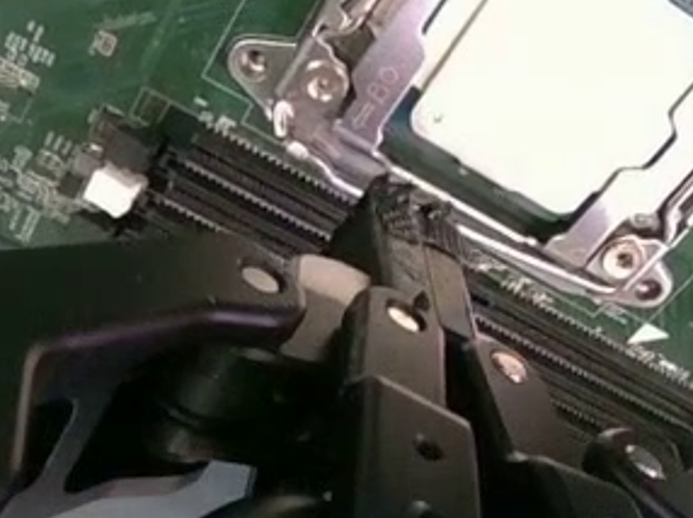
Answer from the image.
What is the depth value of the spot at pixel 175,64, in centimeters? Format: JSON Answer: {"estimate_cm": 18.1}
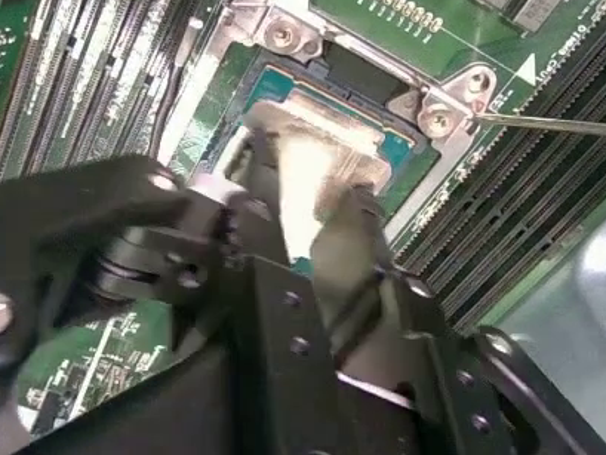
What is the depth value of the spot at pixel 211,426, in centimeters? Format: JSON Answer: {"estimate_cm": 7.0}
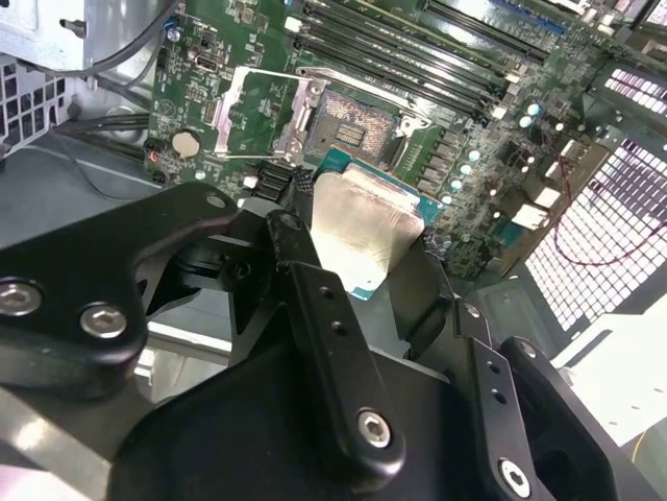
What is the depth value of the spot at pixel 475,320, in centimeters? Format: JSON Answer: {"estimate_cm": 11.3}
